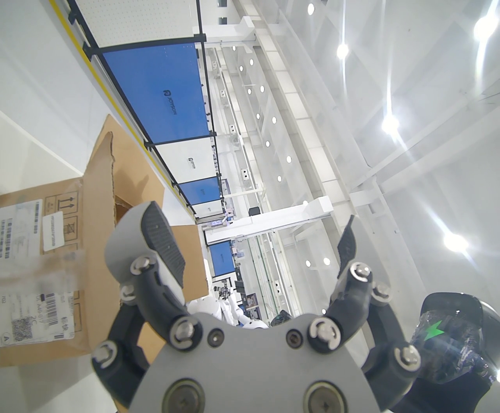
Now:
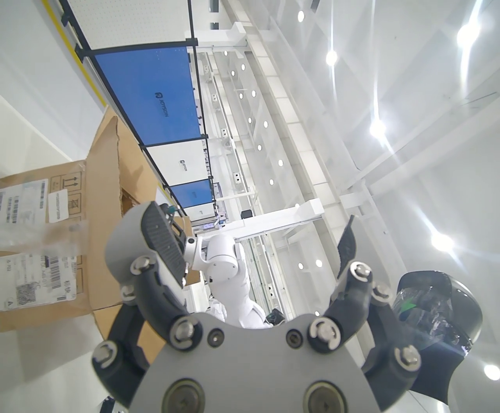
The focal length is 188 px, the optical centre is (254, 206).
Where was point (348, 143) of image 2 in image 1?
[359, 140]
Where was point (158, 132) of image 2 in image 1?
[166, 130]
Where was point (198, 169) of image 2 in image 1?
[206, 167]
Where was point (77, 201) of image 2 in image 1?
[73, 225]
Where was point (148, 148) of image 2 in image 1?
[157, 146]
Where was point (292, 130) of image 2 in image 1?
[301, 126]
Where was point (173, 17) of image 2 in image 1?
[180, 12]
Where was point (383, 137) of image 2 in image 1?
[395, 132]
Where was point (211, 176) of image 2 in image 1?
[219, 174]
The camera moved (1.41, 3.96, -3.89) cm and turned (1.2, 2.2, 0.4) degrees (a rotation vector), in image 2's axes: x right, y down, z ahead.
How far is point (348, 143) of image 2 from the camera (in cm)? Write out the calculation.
Same point in image 1: (359, 140)
Lens distortion: small
Without the rotation = (359, 140) rotated by (-1.2, -2.2, -0.4) degrees = (349, 145)
Parallax in y = 145 − 143 = 2 px, too small to triangulate
Estimated depth ≈ 487.8 cm
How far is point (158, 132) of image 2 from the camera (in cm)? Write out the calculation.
Same point in image 1: (166, 130)
Lens distortion: small
Without the rotation = (166, 130) rotated by (-1.2, -2.2, -0.4) degrees = (157, 134)
Parallax in y = 134 − 132 = 2 px, too small to triangulate
Estimated depth ≈ 271.9 cm
